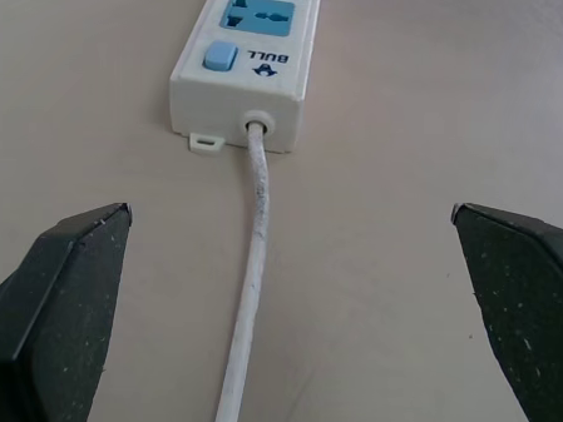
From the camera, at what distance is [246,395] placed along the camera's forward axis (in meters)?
0.153

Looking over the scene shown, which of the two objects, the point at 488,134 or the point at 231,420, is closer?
the point at 231,420

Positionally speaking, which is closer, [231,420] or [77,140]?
[231,420]

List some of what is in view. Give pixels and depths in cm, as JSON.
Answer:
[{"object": "blue switch", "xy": [216, 55], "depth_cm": 20.5}]

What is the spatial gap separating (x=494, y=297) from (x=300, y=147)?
0.147 metres

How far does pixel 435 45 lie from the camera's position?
29.8 centimetres

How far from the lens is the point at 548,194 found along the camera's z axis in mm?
231

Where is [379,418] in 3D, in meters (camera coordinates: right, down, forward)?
(0.029, 0.063, 0.156)

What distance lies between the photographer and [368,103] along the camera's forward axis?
0.256m

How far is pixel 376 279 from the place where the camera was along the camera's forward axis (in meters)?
0.187

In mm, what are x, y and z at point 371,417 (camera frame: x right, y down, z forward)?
(27, 63, 156)

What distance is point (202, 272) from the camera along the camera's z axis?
0.181 metres

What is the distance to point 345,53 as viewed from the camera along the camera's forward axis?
28.3cm

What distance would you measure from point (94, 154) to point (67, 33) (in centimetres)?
10.7

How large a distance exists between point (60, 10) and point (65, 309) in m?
0.280

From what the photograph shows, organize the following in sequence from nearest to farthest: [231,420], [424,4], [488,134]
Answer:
[231,420] < [488,134] < [424,4]

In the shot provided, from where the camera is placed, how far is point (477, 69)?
0.942 ft

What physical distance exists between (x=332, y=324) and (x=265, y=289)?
0.086ft
